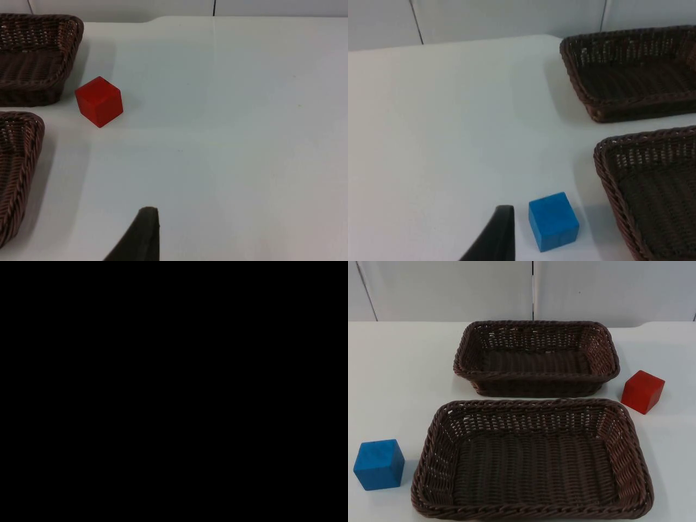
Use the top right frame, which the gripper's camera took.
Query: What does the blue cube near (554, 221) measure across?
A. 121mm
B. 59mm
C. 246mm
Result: B. 59mm
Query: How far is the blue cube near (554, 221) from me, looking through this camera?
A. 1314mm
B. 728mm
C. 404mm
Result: C. 404mm
